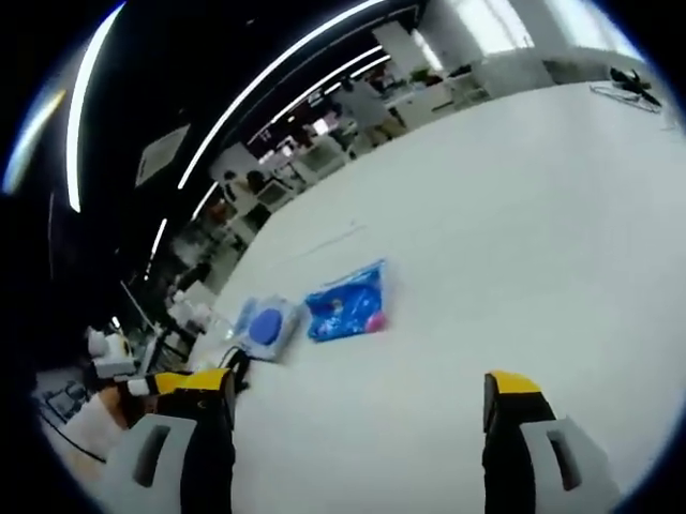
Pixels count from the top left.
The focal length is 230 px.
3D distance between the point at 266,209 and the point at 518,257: 347.3 centimetres
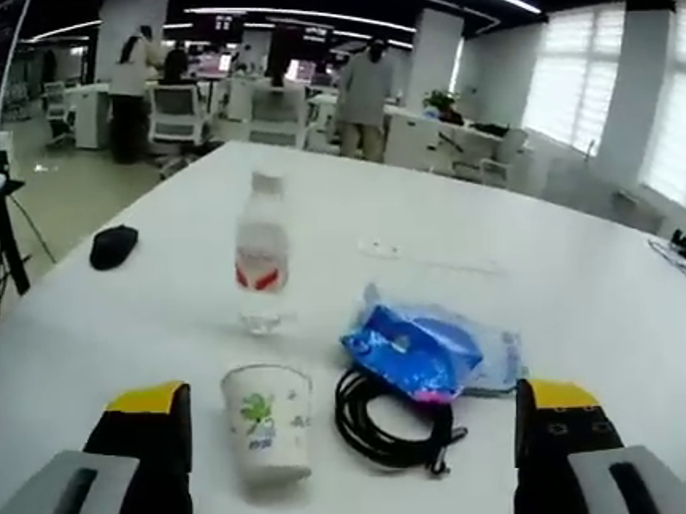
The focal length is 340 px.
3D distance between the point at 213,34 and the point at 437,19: 421.3 centimetres
